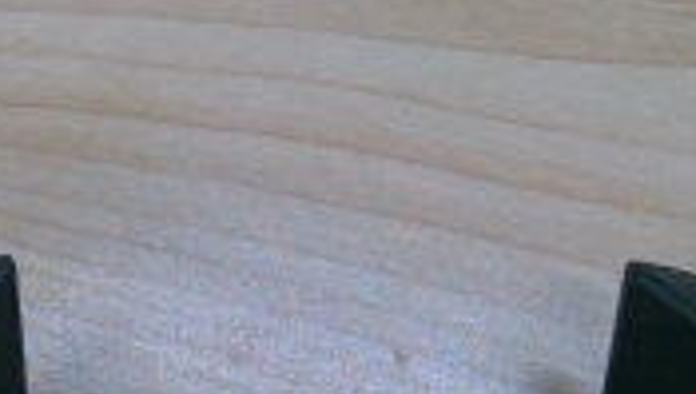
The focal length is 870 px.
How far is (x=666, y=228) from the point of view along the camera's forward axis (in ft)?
0.406

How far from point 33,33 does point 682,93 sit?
99 mm

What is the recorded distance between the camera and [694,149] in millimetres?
132

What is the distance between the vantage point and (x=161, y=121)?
0.411ft

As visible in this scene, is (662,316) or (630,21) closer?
(662,316)

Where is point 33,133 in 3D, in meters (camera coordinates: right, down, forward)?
(-0.045, -0.009, 0.122)

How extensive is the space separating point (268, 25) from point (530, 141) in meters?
0.044

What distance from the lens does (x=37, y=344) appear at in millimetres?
104

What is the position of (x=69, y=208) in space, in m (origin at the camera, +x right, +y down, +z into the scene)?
(-0.038, 0.002, 0.115)

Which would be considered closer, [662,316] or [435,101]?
[662,316]

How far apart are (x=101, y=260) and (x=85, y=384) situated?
1.8cm

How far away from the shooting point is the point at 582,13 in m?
0.146

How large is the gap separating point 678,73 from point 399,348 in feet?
0.214

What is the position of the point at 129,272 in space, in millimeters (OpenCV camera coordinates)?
(-29, 10, 111)

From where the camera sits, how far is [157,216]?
0.380ft

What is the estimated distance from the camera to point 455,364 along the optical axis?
0.108 m

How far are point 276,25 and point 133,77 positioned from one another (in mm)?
24

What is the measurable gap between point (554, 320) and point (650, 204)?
0.024 m

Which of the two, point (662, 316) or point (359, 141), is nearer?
point (662, 316)

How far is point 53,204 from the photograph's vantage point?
0.115 m

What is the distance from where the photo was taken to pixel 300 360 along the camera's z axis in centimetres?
10.6
